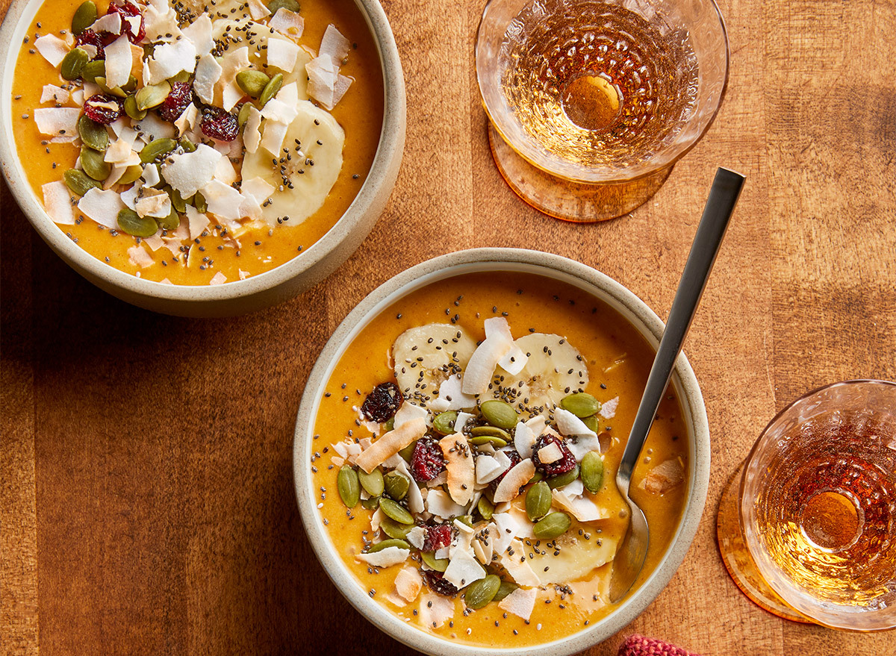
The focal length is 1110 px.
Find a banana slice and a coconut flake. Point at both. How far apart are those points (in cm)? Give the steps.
Banana slice: at (299, 165), depth ≈ 39.7 cm
Coconut flake: at (390, 445), depth ≈ 38.3 cm
Offset across the image ≈ 10.4 cm
Depth offset = 39.7 - 38.3 = 1.4 cm
Distance = √(offset across the image² + depth offset²) = √(10.4² + 1.4²) = 10.5 cm
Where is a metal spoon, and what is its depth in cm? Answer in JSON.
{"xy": [667, 362], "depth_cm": 37.1}
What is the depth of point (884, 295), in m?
0.429
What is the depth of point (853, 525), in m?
0.433
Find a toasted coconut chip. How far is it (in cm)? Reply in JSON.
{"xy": [487, 356], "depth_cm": 38.6}
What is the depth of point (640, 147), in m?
0.424
